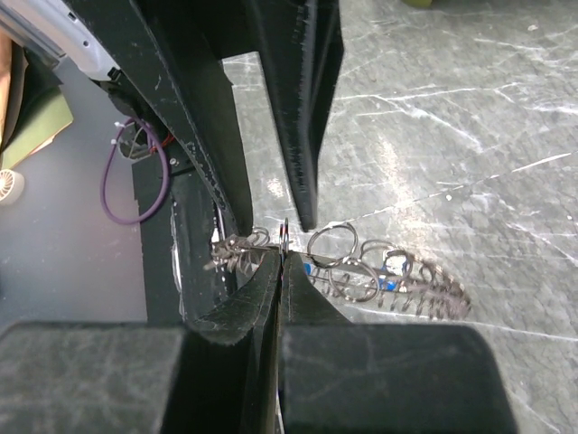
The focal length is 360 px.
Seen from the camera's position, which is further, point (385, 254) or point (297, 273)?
point (385, 254)

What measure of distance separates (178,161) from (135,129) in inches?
4.35

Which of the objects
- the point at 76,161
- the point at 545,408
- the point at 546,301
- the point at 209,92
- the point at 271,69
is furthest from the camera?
the point at 76,161

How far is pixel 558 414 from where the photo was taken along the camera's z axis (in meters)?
0.326

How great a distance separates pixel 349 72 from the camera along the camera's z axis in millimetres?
510

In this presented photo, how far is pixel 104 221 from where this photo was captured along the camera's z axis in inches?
21.33

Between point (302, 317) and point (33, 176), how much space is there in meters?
0.715

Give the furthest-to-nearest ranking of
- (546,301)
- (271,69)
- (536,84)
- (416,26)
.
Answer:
(416,26) → (536,84) → (546,301) → (271,69)

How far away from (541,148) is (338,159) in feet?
0.775

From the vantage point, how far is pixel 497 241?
1.269 ft

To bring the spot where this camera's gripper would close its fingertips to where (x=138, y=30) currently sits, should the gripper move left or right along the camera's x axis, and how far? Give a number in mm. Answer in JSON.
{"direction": "left", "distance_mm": 38}

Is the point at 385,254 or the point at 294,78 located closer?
the point at 294,78

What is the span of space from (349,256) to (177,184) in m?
0.276

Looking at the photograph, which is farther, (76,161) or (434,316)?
(76,161)

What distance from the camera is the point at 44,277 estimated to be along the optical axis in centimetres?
54.1

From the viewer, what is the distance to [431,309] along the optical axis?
38.2 cm

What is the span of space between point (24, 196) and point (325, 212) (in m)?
0.532

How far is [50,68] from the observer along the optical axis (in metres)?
0.684

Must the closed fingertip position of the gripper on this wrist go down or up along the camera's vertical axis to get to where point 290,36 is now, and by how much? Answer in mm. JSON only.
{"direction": "up", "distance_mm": 67}

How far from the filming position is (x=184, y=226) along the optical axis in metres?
0.499

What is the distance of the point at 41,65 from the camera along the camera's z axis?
2.191 feet

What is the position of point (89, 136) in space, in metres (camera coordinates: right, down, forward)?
(-0.357, -0.137, 0.610)

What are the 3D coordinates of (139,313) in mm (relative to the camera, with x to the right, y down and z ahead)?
(-210, 132, 475)

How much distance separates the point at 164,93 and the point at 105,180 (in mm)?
531

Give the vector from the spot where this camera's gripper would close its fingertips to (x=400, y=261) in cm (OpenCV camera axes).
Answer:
(12.6, 3.5, 25.8)

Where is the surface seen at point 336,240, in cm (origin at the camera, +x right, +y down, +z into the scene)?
(5.0, 3.1, 43.7)

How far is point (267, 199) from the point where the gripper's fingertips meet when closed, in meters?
0.336
